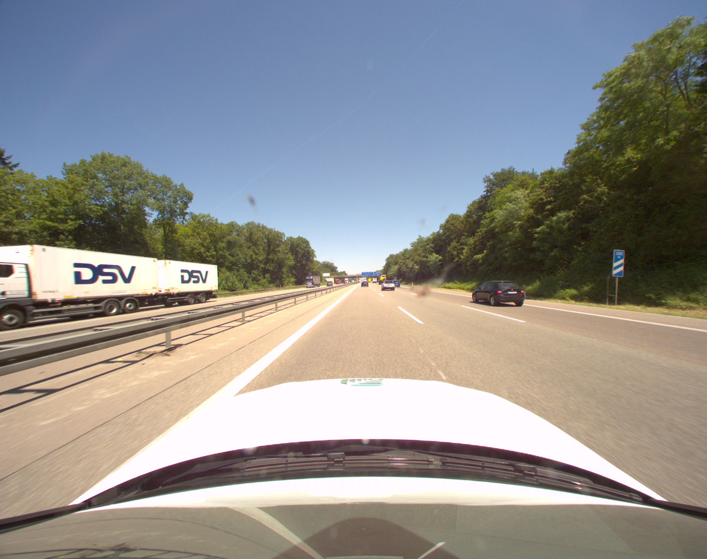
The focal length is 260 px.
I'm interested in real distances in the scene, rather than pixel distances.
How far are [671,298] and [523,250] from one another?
16.6m

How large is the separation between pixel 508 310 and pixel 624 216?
1415 cm

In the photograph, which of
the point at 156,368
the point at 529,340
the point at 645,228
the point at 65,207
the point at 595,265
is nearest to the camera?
the point at 156,368

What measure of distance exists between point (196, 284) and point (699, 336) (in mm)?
30920

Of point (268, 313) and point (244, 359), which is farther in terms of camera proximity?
point (268, 313)

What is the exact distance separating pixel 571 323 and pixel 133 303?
25028 millimetres

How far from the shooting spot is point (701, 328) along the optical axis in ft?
25.4

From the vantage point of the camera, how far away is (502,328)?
8.10 meters

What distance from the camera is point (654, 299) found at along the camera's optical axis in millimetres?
14029

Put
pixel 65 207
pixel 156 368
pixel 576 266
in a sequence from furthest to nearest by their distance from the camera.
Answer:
1. pixel 65 207
2. pixel 576 266
3. pixel 156 368

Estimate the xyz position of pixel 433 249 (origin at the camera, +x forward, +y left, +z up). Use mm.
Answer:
(69978, -19761, 7542)

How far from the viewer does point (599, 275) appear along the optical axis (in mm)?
19467

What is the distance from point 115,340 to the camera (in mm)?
4596

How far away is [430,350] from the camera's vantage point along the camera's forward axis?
18.8ft

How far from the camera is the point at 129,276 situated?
60.1 ft

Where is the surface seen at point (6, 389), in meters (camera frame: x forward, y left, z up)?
(3.95, 5.25, -1.64)

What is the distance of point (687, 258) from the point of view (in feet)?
49.5

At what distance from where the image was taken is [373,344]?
20.7 ft

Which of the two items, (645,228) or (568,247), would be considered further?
(568,247)

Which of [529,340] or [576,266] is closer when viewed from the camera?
[529,340]

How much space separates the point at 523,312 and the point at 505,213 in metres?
23.1

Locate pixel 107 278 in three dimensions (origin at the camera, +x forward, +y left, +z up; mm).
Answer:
(16777, 15887, -35)

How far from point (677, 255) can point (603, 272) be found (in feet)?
12.9
